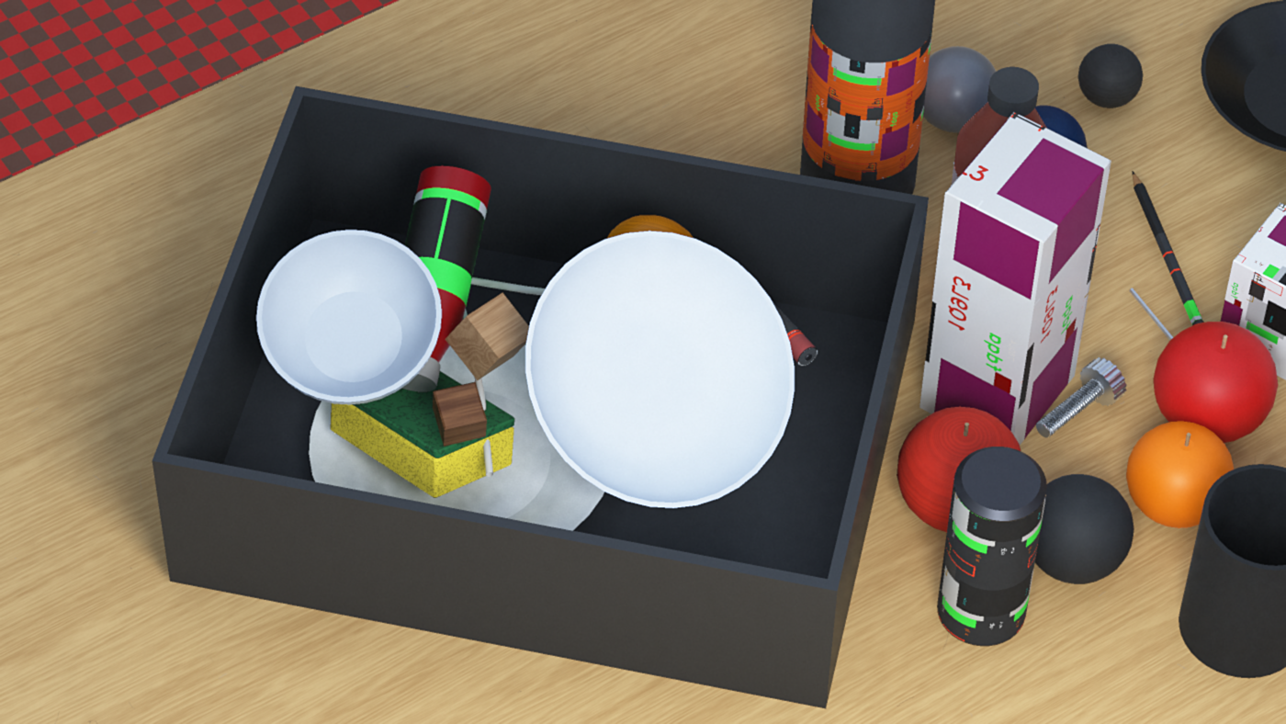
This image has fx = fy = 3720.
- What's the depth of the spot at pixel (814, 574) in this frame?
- 2.23 m
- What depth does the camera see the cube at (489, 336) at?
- 2.21 m
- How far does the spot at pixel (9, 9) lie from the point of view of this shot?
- 3.44 m
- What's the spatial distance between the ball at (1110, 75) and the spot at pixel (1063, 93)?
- 0.05 m
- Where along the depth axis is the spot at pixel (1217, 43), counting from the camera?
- 2.48 m
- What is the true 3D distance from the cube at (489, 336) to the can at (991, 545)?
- 0.33 m
